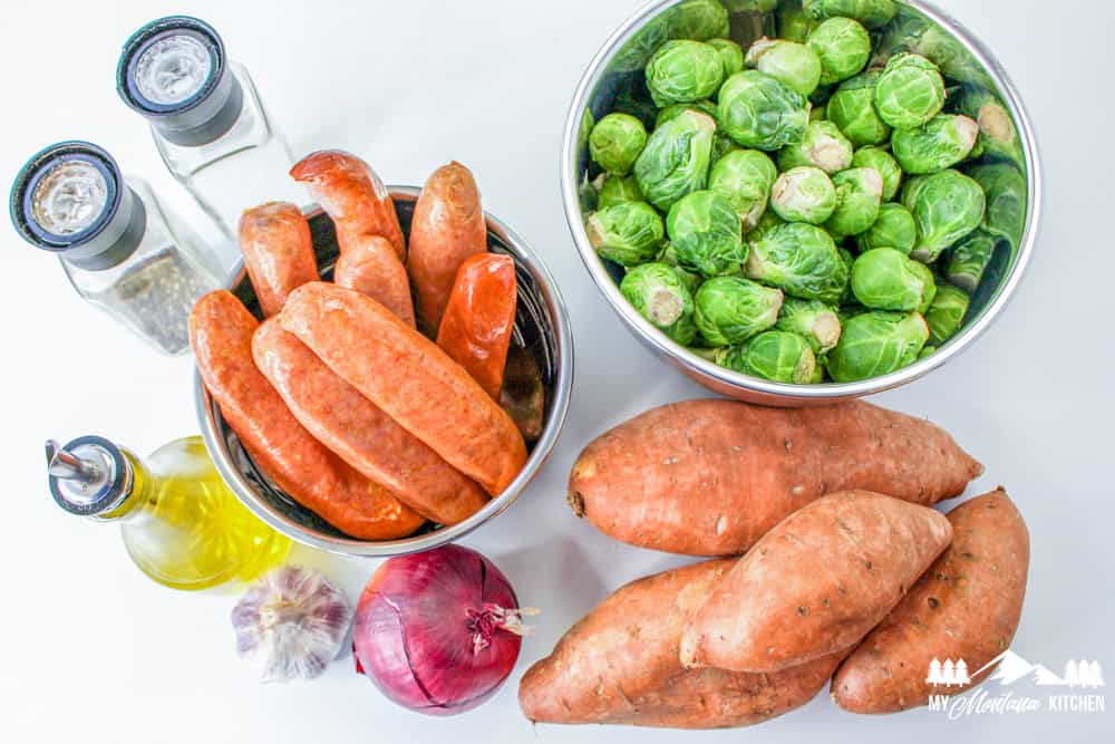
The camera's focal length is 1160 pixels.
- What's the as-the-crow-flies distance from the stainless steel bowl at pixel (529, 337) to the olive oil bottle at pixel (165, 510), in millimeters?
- Best guess: 189 millimeters.
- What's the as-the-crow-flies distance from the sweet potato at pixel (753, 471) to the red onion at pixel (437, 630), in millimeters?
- Best guess: 167 millimeters.
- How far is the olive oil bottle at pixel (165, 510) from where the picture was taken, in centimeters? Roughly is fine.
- About 55 centimeters.
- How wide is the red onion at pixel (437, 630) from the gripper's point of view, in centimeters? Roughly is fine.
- About 8 centimeters, judging by the image.
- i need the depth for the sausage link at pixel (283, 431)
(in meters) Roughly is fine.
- Somewhere near 0.51 meters.
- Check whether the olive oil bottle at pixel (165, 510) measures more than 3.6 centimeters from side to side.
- Yes
